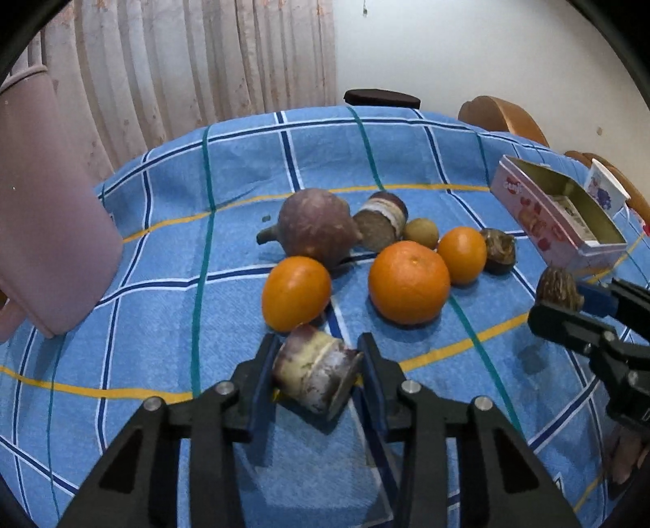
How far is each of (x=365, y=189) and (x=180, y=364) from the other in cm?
20.1

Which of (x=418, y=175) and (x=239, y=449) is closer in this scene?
(x=239, y=449)

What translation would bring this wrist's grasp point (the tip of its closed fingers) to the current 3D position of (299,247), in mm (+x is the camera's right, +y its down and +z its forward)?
(-10, -51, 2)

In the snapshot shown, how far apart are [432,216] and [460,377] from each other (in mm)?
139

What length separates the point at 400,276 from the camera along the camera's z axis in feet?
0.382

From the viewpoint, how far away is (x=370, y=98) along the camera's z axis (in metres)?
1.444

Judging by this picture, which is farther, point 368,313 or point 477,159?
point 477,159

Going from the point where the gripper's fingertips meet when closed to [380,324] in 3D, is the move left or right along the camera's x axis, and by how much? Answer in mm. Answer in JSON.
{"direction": "right", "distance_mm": 35}

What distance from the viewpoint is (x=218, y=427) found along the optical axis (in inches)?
2.21

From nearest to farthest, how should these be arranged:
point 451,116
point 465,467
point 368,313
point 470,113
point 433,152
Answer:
point 465,467
point 368,313
point 433,152
point 470,113
point 451,116

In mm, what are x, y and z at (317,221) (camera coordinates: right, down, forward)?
(0, -29, 127)

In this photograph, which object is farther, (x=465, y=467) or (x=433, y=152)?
(x=433, y=152)

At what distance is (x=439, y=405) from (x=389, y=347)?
0.062 meters

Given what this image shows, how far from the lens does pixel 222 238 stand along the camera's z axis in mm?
182

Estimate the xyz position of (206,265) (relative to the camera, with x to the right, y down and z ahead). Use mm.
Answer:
(-79, -9, 164)

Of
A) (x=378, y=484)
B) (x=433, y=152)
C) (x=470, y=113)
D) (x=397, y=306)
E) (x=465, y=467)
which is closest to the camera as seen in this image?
(x=465, y=467)

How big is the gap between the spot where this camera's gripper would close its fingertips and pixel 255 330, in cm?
3.4

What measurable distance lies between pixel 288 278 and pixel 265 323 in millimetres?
32

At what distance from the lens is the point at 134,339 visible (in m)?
0.124

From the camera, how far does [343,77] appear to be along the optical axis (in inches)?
70.29

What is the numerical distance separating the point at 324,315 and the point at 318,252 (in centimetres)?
3.6

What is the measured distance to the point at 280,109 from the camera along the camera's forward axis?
1.298 meters

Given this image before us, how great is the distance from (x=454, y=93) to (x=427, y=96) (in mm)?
271

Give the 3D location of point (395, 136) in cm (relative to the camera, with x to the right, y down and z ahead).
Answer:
(8.0, -14.5, 21.8)

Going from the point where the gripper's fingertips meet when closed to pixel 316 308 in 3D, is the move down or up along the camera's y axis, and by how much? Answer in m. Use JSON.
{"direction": "up", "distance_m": 0.020}

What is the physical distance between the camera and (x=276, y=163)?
212 mm

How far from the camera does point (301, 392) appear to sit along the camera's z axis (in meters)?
0.089
